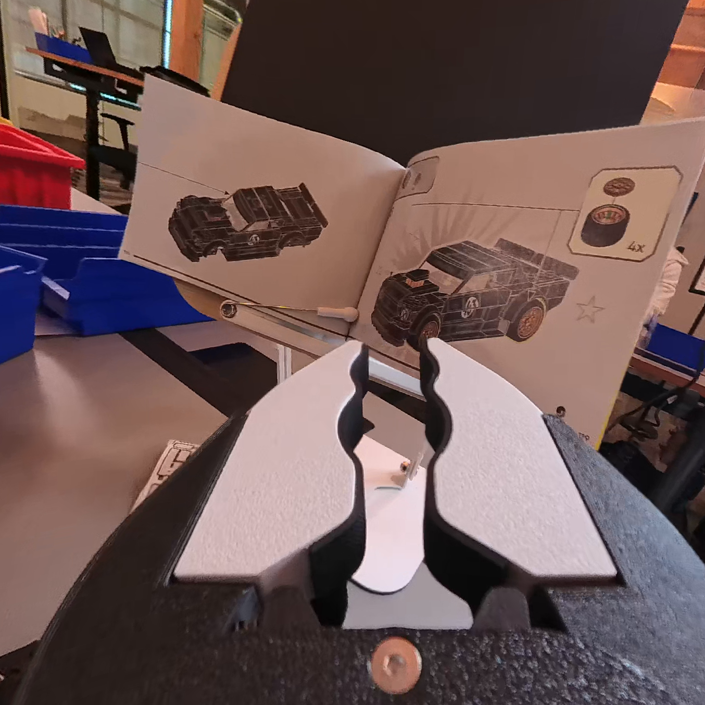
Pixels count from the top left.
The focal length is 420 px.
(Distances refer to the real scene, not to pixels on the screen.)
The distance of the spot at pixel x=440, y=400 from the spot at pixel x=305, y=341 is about 21 centimetres.
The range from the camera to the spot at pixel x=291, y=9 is 31 centimetres.
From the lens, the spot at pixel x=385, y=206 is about 29 centimetres away.
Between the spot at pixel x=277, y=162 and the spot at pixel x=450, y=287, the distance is 16 centimetres.
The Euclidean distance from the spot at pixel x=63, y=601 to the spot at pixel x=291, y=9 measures 42 centimetres.
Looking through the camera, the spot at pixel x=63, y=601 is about 26 centimetres away.
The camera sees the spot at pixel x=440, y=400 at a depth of 10 centimetres.
